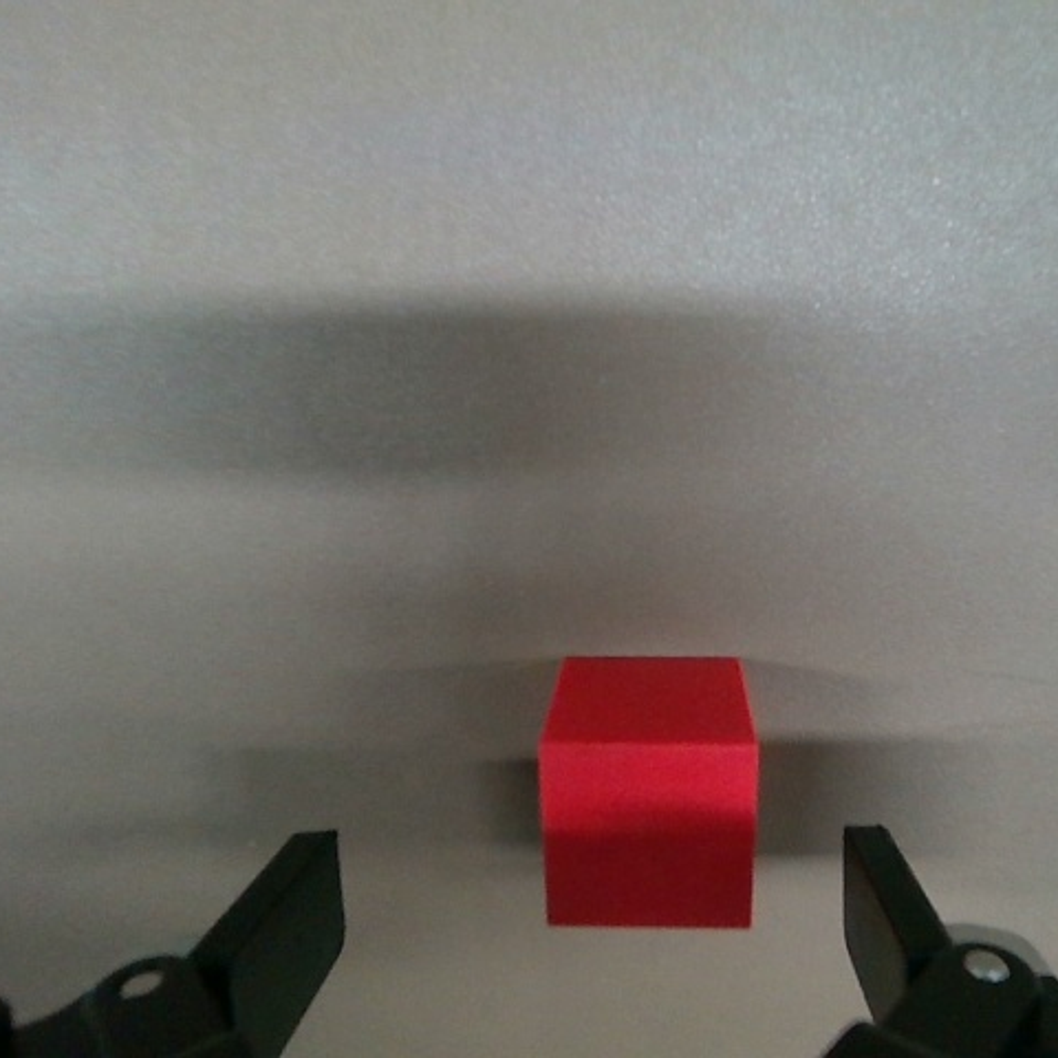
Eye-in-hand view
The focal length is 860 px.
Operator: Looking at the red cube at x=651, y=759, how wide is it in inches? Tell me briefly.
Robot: To fit around the red cube at x=651, y=759, the fingers should spread 1.4 inches.
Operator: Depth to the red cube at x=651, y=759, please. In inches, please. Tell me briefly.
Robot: From the lens, the red cube at x=651, y=759 is about 5.4 inches away.
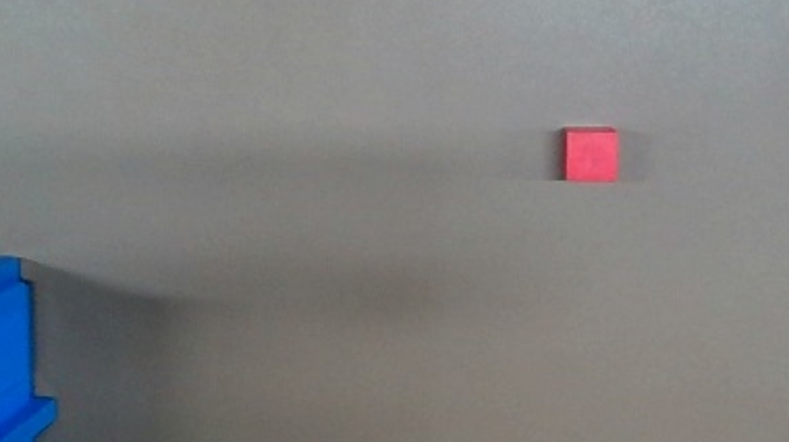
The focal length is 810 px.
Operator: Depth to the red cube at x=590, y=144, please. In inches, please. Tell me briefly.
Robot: From the lens, the red cube at x=590, y=144 is about 21.8 inches away.
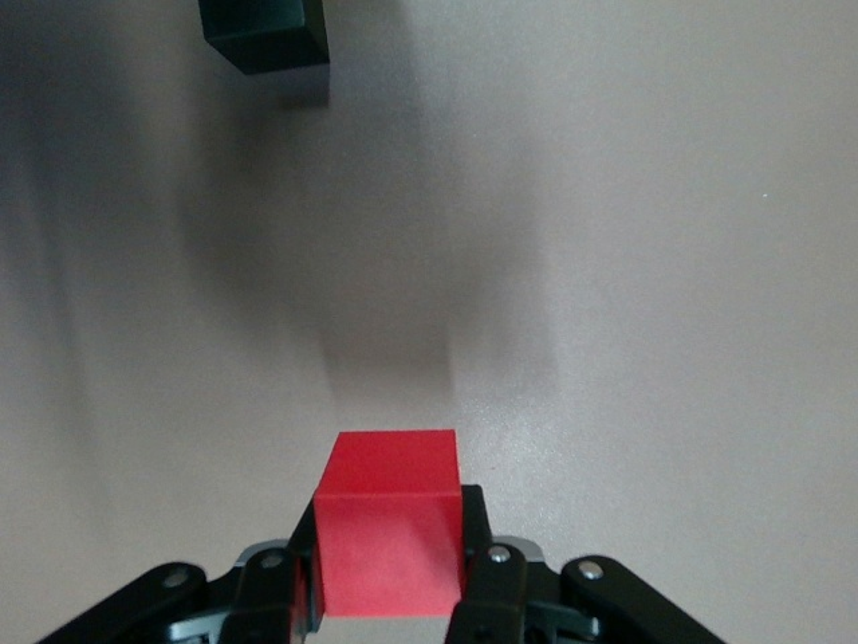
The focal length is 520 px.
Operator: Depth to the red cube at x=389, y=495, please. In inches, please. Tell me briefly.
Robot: From the lens, the red cube at x=389, y=495 is about 4.8 inches away.
